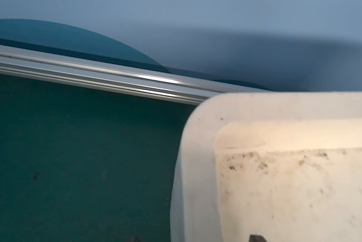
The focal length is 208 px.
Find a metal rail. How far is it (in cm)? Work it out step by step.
Position in the image: (62, 73)
Endpoints: (79, 85), (83, 59)
Size in the image = sqrt((83 - 79)**2 + (85 - 59)**2) = 26 px
Actual size ~ 3.9 cm
Depth = focal length * actual size / size in the image = 208 * 3.9 / 26 = 31.2 cm
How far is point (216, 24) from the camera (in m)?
0.280
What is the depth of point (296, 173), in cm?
12.9
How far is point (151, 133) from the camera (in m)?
0.372
